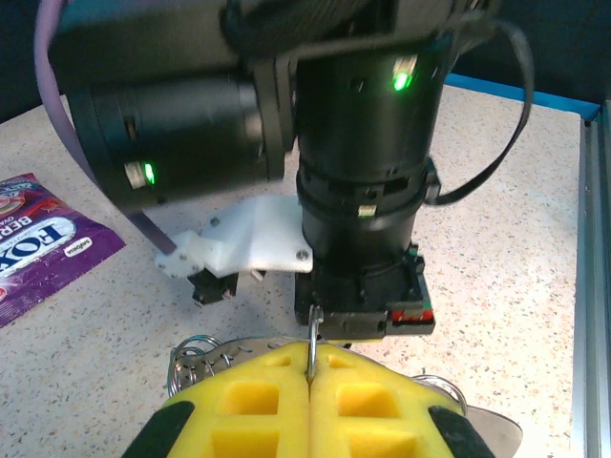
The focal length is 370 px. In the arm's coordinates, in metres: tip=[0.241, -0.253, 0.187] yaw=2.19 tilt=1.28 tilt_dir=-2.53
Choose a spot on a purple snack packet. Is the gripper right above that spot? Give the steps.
Purple snack packet: at (52, 245)
Where the gripper would land: below the image
Offset right in the image: about -0.224 m
Offset up in the image: about 0.173 m
Image right, in the arm's axes = (cos(yaw), sin(yaw)) = (cos(2.19), sin(2.19)) = (-0.580, 0.814)
Image up, in the arm's axes = (-sin(yaw), cos(yaw)) = (-0.814, -0.580)
Move = offset right * image right + offset up * image up = -0.224 * (-0.580, 0.814) + 0.173 * (-0.814, -0.580) = (-0.011, -0.283) m
Target = tip + move = (0.241, -0.253) + (-0.011, -0.283) = (0.230, -0.536) m
Length of the move = sqrt((-0.011)^2 + (-0.283)^2) = 0.283 m
Lined up (within 0.02 m)? 0.283 >= 0.02, so no
